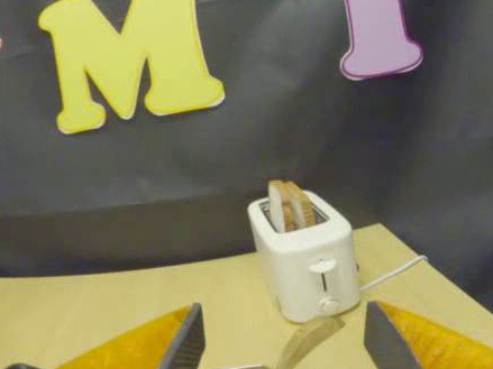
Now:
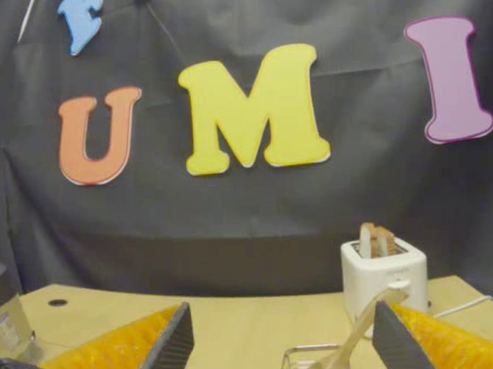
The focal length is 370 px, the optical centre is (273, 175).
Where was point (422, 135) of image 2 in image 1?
[337, 70]
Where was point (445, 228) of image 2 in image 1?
[364, 174]
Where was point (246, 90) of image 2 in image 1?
[117, 25]
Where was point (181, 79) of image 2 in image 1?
[41, 20]
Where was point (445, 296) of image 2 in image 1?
[374, 258]
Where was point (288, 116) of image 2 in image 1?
[169, 52]
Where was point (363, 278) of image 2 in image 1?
[281, 261]
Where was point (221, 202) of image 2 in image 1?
[103, 164]
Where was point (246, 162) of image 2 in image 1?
[124, 112]
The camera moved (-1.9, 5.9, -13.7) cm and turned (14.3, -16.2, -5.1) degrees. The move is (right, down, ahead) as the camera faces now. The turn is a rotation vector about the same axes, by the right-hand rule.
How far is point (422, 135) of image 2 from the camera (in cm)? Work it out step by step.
In image 1: (337, 70)
Lens distortion: too large to triangulate
Estimated depth ≈ 73.3 cm
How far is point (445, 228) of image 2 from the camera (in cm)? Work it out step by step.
In image 1: (364, 174)
Lens distortion: too large to triangulate
Estimated depth ≈ 74.9 cm
